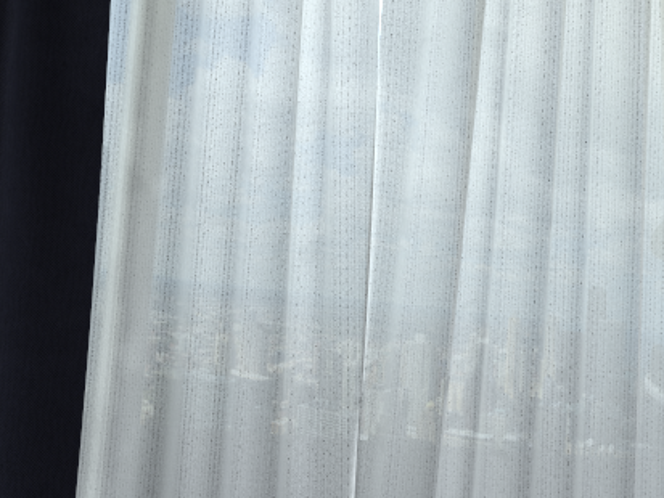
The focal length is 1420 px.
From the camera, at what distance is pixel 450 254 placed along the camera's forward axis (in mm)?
3069

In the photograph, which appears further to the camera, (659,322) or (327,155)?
(659,322)

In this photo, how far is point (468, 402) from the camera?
310 centimetres

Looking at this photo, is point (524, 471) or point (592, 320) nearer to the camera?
point (524, 471)

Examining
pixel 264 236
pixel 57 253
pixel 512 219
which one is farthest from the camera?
pixel 512 219

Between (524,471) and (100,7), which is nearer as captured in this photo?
(100,7)

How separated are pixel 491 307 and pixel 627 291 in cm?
33

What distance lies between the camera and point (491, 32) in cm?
325

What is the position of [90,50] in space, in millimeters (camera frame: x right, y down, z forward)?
(-472, -390, 2809)

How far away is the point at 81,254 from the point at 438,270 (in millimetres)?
785

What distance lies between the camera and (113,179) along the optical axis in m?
2.85

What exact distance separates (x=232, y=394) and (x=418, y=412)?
1.36 feet

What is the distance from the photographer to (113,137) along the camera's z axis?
9.38ft

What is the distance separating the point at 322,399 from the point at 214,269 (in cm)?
35

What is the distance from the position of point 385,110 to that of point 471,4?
316mm

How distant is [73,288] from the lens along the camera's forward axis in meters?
2.74

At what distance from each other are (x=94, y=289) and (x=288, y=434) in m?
0.51

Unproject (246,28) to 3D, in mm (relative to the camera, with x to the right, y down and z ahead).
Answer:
(-178, -464, 2992)

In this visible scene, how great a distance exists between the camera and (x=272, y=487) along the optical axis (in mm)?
2862

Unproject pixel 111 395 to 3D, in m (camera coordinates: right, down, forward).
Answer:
(-0.44, 0.29, 2.85)

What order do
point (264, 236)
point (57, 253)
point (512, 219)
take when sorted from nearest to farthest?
point (57, 253) → point (264, 236) → point (512, 219)

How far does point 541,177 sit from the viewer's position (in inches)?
126

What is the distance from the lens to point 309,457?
2.95 metres
